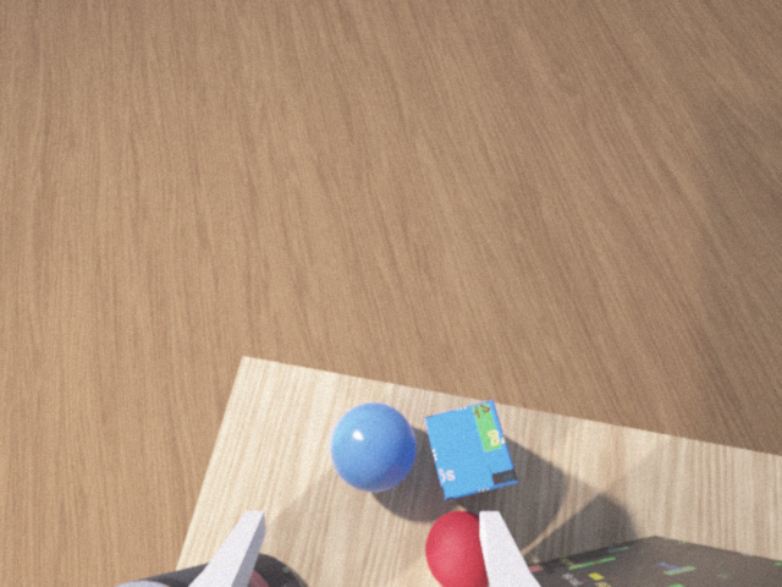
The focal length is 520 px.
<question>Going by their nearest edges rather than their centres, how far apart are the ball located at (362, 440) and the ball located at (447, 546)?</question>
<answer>About 3 centimetres.</answer>
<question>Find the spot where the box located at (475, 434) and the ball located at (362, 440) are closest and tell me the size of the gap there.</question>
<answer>About 1 centimetre.</answer>
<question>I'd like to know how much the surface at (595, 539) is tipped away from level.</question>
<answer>About 0 deg.</answer>
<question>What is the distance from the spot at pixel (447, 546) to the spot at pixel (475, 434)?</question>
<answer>About 7 centimetres.</answer>
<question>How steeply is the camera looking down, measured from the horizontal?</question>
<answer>About 67 deg.</answer>
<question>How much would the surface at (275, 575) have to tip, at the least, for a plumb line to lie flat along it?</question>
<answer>About 0 deg.</answer>
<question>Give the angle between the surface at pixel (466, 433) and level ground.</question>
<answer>About 0 deg.</answer>
